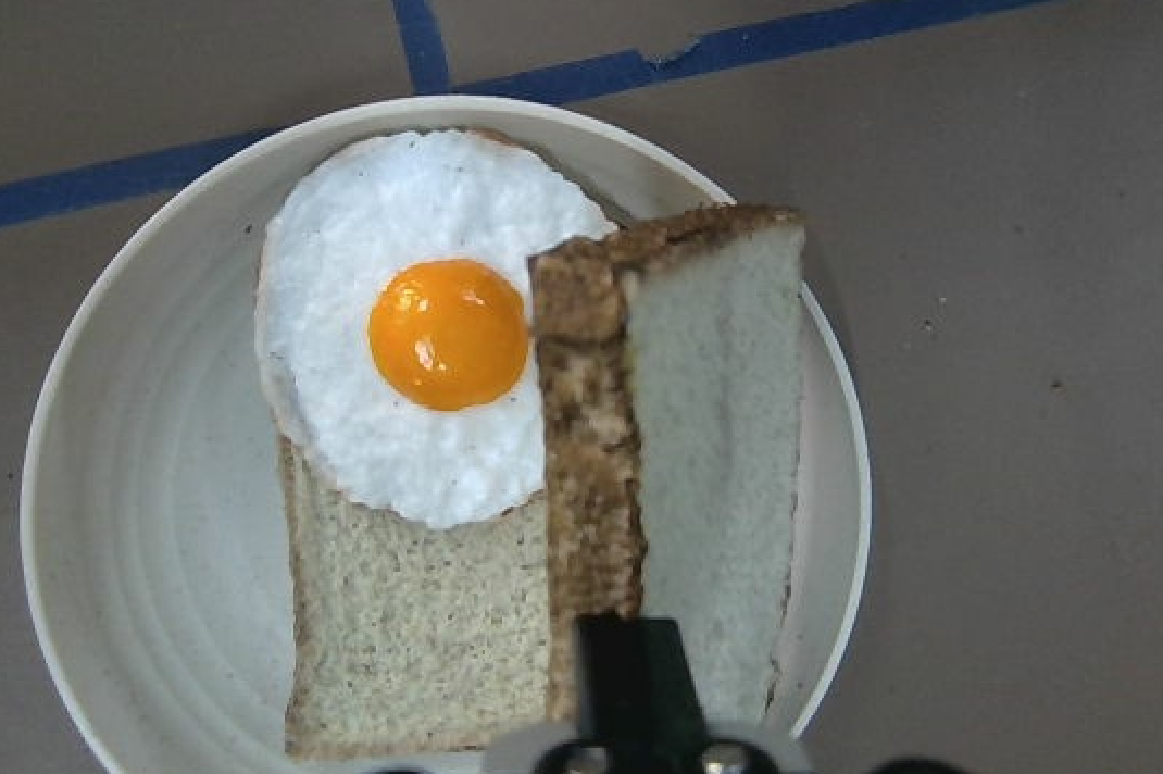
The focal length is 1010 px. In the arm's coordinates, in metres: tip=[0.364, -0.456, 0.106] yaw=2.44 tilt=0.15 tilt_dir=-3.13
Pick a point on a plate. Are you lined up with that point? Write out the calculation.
Plate: pixel (151, 520)
Going straight down, the gripper lands at: (558, 546)
Gap right in the image ~ -0.099 m
Gap up in the image ~ 0.008 m
Image right, in the arm's axes = (cos(yaw), sin(yaw)) = (cos(2.44), sin(2.44)) = (-0.764, 0.645)
Image up, in the arm's axes = (-sin(yaw), cos(yaw)) = (-0.645, -0.764)
Move = gap right * image right + gap up * image up = -0.099 * (-0.764, 0.645) + 0.008 * (-0.645, -0.764) = (0.070, -0.070) m
Target = tip + move = (0.364, -0.456) + (0.070, -0.070) = (0.434, -0.526) m
Length of the move = sqrt(0.070**2 + (-0.070)**2) = 0.099 m
Lined up (within 0.02 m)? 0.099 >= 0.02, so no
